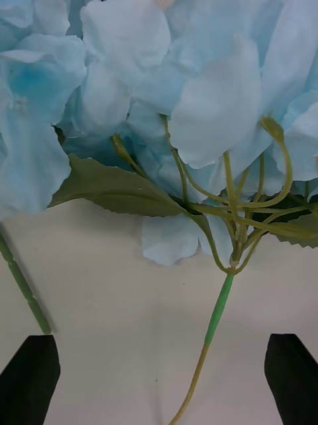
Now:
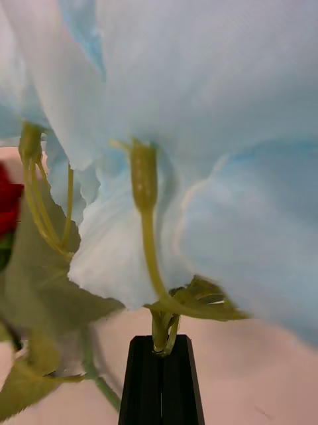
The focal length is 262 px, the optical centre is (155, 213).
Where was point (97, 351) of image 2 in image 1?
out of view
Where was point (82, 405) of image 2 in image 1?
out of view
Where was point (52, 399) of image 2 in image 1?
out of view
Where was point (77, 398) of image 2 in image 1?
out of view
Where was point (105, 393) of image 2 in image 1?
out of view
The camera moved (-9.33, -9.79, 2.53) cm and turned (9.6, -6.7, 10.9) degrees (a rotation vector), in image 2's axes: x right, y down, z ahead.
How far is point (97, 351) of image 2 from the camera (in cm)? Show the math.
In image 1: out of view, so can't triangulate
Estimated depth ≈ 17.0 cm
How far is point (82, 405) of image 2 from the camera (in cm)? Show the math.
In image 1: out of view, so can't triangulate
Estimated depth ≈ 17.8 cm
